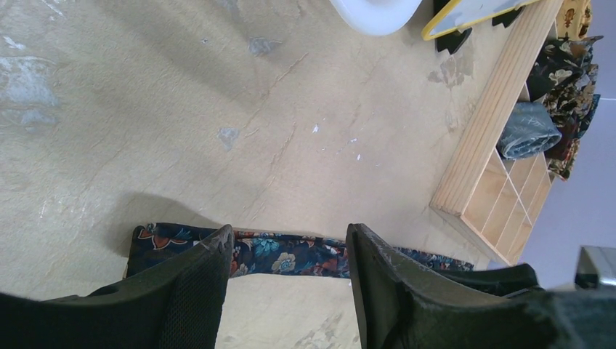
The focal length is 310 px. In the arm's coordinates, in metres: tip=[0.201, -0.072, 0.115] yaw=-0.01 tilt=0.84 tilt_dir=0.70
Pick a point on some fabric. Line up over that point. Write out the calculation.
Fabric: pixel (531, 134)
Going straight down, the gripper lands at: (205, 174)
Offset right in the image ≈ 0.445 m
Offset up in the image ≈ -0.010 m, after correcting for the viewing angle (in raw pixels, the point is above the landing spot)
Image right, in the arm's axes = (cos(yaw), sin(yaw)) = (cos(-0.01), sin(-0.01)) = (1.000, -0.010)
Image up, in the arm's axes = (-sin(yaw), cos(yaw)) = (0.010, 1.000)
Move = offset right × image right + offset up × image up = 0.445 × (1.000, -0.010) + (-0.010) × (0.010, 1.000) = (0.445, -0.014) m
Target = tip + move = (0.201, -0.072) + (0.445, -0.014) = (0.646, -0.086) m
Distance to move = √(0.445² + (-0.014)²) = 0.445 m
Already lined up (within 0.02 m)? 0.445 ≥ 0.02, so no
